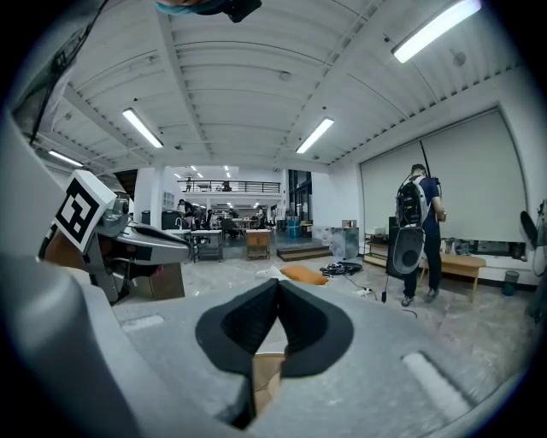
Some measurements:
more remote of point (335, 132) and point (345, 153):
Point (345, 153).
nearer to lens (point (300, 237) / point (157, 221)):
Point (157, 221).
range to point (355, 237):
3.13 meters.
